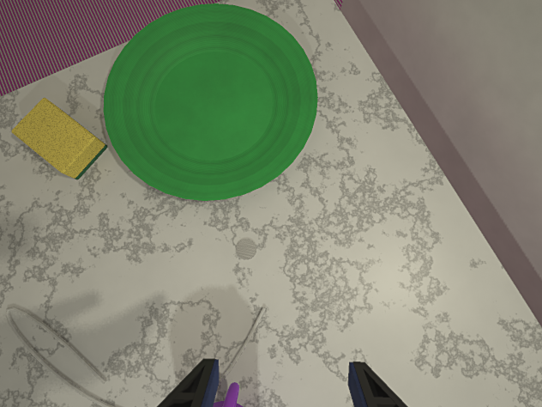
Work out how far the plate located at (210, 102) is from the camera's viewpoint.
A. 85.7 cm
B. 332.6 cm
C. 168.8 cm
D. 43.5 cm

D.

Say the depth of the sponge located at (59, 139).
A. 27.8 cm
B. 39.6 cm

B.

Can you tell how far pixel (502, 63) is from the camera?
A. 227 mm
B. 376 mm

B.

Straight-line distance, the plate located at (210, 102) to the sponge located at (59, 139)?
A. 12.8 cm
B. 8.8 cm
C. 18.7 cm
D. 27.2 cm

C.

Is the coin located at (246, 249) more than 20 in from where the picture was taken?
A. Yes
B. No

B.

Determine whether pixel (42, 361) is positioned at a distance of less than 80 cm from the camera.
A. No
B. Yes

B.

